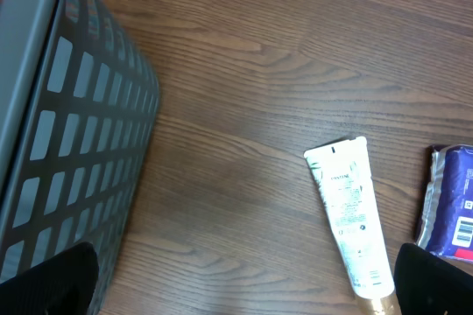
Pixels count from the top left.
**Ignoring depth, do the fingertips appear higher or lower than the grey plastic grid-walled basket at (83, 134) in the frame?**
lower

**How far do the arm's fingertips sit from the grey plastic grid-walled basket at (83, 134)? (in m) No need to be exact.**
0.14 metres

